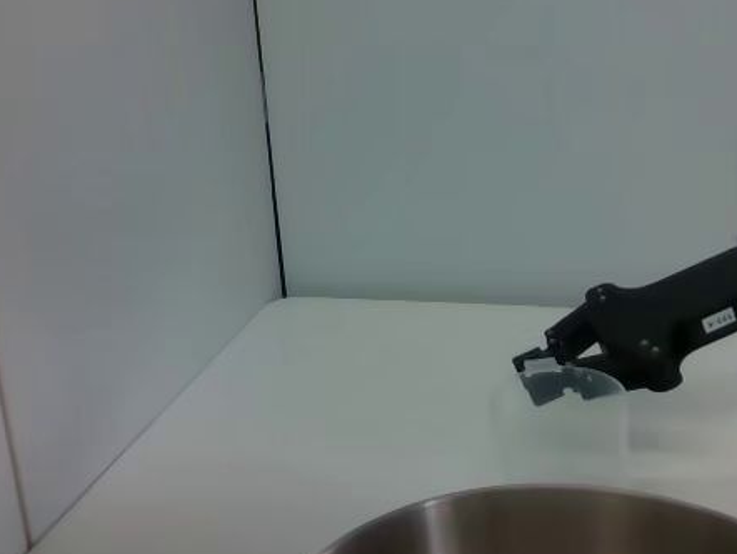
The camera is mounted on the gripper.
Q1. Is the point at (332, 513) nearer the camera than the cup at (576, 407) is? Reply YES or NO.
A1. YES

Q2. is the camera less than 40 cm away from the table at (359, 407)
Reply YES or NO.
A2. NO

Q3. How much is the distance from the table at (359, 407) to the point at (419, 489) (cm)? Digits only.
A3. 11.1

